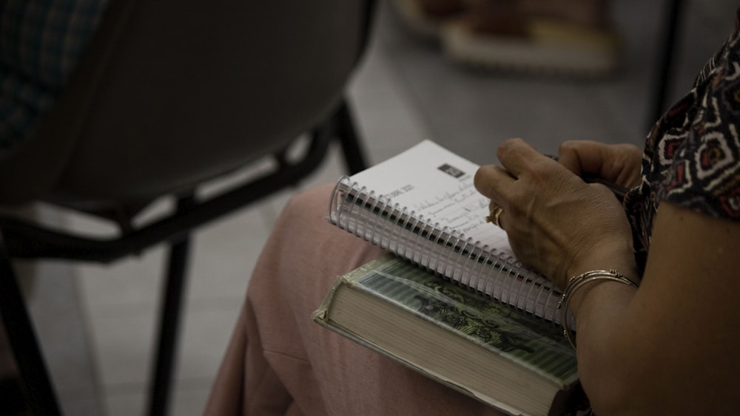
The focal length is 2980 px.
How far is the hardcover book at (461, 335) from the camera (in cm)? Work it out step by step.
Endpoints: (339, 279), (577, 390)
Physical span ≈ 20.0 cm
Span in pixels = √((577 − 339)² + (390 − 279)²) = 263 px
Distance = focal length × physical span ÷ span in pixels = 2980 × 20.0 ÷ 263 = 226.6 cm
